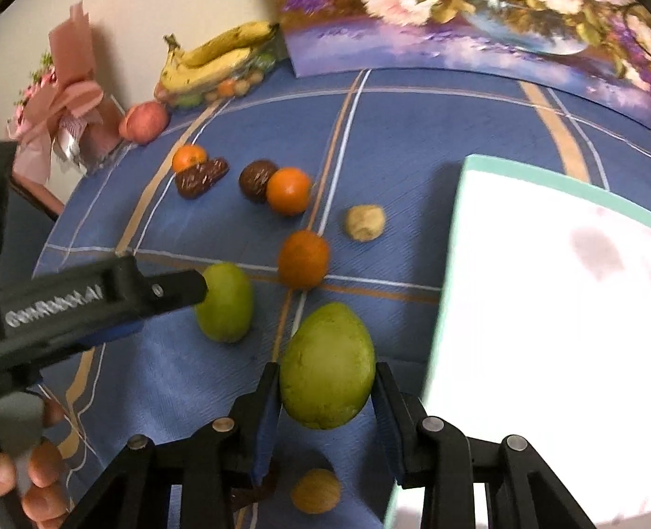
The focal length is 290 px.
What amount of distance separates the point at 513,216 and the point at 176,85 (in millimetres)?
466

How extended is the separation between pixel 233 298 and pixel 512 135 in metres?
0.258

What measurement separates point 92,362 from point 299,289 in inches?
9.35

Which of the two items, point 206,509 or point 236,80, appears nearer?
point 206,509

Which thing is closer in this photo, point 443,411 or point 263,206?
point 443,411

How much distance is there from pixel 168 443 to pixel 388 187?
20.0 cm

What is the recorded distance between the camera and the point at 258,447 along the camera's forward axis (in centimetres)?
6.5

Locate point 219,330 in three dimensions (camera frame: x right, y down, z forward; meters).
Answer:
(-0.063, 0.038, 0.159)

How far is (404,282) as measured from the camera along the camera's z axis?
0.169 metres

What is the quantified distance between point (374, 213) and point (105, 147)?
560 millimetres

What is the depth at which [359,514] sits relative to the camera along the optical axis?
0.110 meters

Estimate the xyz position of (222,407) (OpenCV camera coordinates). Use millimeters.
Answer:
(-66, 90, 160)

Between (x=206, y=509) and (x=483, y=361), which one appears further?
(x=483, y=361)

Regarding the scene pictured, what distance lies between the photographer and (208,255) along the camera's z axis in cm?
22.1

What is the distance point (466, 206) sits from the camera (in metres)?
0.178

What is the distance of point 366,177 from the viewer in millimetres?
213

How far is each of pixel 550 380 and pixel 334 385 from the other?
127mm

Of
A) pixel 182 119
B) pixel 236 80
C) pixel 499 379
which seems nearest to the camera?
pixel 499 379

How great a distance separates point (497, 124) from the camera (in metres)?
0.207

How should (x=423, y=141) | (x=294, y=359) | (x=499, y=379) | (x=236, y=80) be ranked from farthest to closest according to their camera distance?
1. (x=236, y=80)
2. (x=423, y=141)
3. (x=499, y=379)
4. (x=294, y=359)

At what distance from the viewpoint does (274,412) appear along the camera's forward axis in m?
0.090

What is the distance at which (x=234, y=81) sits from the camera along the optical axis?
1.125ft

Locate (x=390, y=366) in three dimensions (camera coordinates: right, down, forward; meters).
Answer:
(0.036, 0.055, 0.148)
